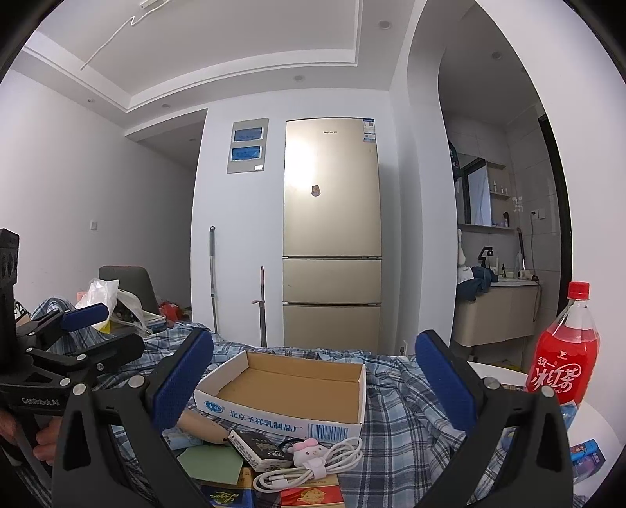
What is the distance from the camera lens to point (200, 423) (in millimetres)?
203

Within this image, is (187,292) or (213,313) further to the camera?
(187,292)

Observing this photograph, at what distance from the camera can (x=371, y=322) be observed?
122.5 centimetres

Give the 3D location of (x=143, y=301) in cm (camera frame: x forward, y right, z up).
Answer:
(96.1, -83.2, -19.8)

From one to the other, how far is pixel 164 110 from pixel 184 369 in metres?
2.810

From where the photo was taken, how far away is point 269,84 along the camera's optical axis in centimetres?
166.9

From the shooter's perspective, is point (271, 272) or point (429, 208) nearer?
point (429, 208)

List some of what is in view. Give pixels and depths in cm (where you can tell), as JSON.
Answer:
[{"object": "fridge", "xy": [331, 231], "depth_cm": 123.9}, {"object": "white cable", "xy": [316, 467]}, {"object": "red drink bottle", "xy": [563, 352]}, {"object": "empty cardboard box", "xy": [290, 387], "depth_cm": 38.6}, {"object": "blue plaid cloth", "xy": [395, 430], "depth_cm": 25.4}, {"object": "white table", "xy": [505, 375]}]

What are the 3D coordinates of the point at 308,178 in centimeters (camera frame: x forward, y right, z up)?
(124.5, -1.9, 44.5)

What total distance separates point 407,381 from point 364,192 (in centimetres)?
105.7

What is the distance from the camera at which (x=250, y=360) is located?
450mm

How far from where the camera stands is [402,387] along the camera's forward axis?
34.1 cm

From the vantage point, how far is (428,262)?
1266 millimetres

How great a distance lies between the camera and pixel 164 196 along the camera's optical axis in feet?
9.569

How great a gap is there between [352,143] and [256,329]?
1490 millimetres

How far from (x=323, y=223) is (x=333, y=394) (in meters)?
0.975

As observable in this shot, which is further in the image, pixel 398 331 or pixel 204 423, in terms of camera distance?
pixel 398 331

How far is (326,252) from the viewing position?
1.244 m
